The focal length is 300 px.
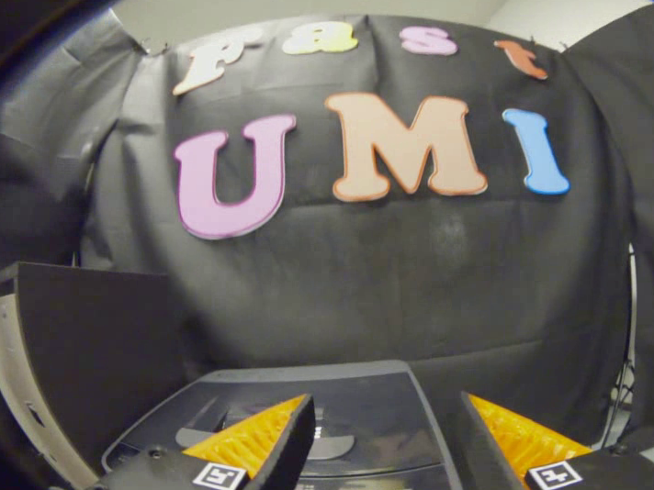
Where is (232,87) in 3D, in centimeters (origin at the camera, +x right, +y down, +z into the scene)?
(-27.2, -46.7, 62.9)

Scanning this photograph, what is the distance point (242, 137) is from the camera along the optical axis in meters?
0.592

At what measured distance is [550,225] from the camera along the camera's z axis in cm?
46.7

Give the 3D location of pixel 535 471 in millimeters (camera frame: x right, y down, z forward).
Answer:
(57, 77, 44)

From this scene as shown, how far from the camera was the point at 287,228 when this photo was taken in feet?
1.752

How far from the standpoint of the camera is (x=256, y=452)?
81 mm

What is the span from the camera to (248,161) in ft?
1.891

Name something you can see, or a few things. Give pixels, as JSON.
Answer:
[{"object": "washing machine", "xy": [342, 457]}]

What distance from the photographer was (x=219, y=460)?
7.2 centimetres

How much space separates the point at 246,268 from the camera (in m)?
0.534

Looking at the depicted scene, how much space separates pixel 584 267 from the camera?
1.397 feet
